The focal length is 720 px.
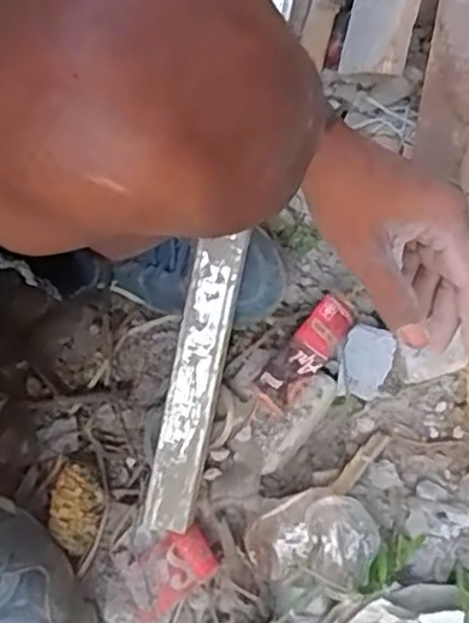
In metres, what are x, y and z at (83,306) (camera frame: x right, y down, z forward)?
(-0.131, -0.007, 0.638)

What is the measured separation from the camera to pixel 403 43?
514 mm

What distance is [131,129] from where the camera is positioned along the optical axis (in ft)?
0.64

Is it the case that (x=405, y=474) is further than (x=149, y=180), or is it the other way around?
(x=405, y=474)

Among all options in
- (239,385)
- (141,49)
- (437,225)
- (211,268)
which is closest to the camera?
(141,49)

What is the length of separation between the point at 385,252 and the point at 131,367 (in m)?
0.33

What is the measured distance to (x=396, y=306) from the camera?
0.37 m

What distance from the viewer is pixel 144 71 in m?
0.20

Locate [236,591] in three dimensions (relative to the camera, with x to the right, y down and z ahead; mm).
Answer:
(3, 209, 579)

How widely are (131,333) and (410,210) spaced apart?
1.112ft

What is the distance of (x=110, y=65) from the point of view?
0.638ft

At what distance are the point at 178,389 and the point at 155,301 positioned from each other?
8.2cm

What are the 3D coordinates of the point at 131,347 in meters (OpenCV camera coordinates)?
(-0.089, 0.029, 0.637)

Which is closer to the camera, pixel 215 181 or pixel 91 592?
pixel 215 181

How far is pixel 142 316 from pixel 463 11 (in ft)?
1.19

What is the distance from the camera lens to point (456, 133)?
51.7 centimetres

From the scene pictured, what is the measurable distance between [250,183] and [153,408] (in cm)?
43.4

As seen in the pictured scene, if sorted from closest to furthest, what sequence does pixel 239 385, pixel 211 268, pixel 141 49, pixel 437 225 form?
1. pixel 141 49
2. pixel 437 225
3. pixel 211 268
4. pixel 239 385

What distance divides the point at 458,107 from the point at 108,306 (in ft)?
1.11

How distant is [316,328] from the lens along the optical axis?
0.58m

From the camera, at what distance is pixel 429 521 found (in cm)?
60.4

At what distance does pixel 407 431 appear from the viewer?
0.62m

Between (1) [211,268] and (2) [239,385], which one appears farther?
(2) [239,385]
